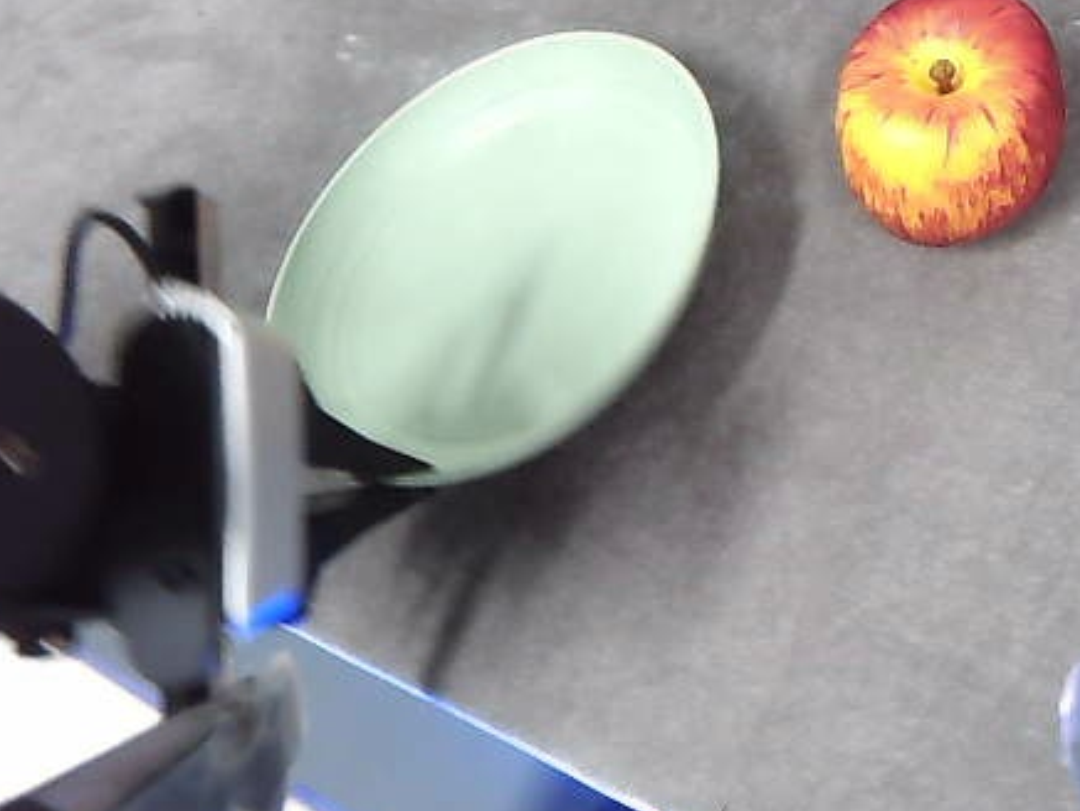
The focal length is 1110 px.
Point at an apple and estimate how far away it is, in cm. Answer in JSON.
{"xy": [950, 112], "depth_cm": 32.0}
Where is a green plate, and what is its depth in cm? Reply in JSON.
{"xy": [502, 238], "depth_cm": 45.2}
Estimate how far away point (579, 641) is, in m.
0.378
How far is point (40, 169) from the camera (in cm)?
58.3
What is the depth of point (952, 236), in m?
0.356
